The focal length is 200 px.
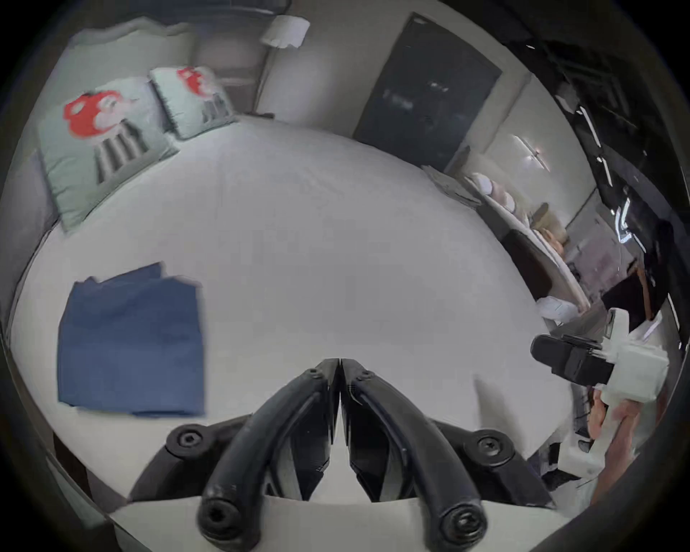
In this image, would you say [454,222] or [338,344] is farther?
[454,222]

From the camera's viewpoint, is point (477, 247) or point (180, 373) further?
point (477, 247)

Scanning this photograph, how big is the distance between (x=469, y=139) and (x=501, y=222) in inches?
60.17

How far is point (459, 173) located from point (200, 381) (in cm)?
324.5

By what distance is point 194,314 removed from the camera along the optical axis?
0.636 feet

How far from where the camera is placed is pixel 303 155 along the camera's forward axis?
58.4 cm

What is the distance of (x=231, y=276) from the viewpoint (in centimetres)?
24.4

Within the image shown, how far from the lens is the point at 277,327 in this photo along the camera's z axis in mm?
227

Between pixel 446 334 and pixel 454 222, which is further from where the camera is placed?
pixel 454 222

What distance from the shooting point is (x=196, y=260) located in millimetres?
236

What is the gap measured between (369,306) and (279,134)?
2.607ft

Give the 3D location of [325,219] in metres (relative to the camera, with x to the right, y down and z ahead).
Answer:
(-0.040, -0.110, 0.391)

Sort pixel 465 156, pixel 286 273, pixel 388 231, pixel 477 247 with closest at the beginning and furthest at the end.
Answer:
pixel 286 273, pixel 388 231, pixel 477 247, pixel 465 156

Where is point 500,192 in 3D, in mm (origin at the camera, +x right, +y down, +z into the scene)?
(2198, -1190, 2205)

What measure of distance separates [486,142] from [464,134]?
0.42 metres

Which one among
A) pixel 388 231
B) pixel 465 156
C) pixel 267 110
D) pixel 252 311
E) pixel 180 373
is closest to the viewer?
pixel 180 373

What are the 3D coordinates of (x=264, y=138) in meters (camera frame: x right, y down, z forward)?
(-0.302, -0.512, 0.610)

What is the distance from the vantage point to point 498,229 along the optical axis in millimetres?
1680

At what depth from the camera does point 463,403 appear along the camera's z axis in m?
0.23

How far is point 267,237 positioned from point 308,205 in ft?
0.44

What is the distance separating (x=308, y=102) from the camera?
1.90 metres

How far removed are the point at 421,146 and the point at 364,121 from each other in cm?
86.4

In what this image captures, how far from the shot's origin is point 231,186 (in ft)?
1.18
